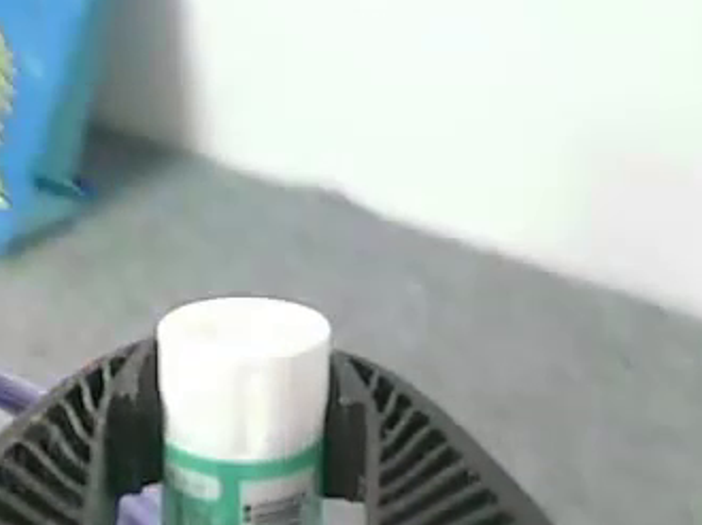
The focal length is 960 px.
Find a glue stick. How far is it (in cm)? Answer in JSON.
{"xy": [239, 358], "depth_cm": 11.1}
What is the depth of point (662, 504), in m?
0.402
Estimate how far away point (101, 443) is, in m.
0.105
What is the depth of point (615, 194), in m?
0.500
